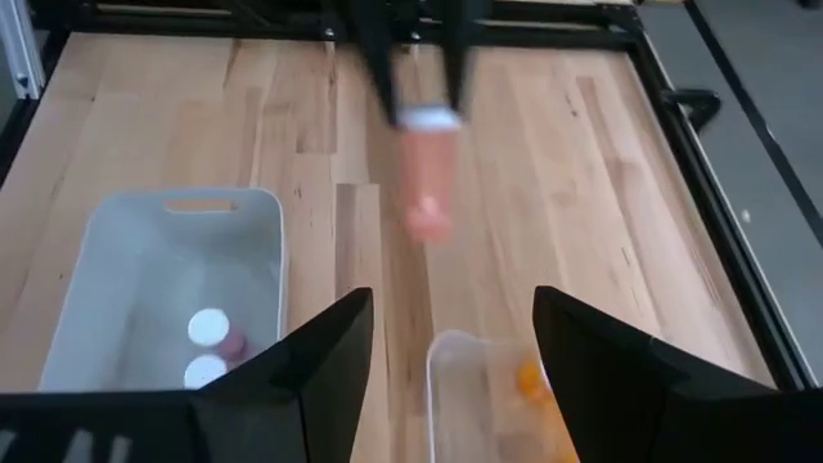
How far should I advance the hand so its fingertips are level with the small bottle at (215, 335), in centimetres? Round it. 15 centimetres along the approach axis.
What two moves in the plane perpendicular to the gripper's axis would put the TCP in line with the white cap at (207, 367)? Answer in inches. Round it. Aligning the claw with the white cap at (207, 367) in gripper coordinates takes 6 inches to the left and 5 inches down.
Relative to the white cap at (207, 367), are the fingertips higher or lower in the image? In the image, the fingertips appear higher than the white cap at (207, 367).
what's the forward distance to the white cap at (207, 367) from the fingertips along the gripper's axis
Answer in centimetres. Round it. 13 centimetres or so.
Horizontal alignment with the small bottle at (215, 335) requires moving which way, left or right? Looks like left.
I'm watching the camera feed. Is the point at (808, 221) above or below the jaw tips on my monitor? The point at (808, 221) appears above the jaw tips in the image.
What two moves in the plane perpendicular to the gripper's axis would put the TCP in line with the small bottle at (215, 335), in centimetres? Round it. You'd move 16 centimetres to the left and 12 centimetres down.
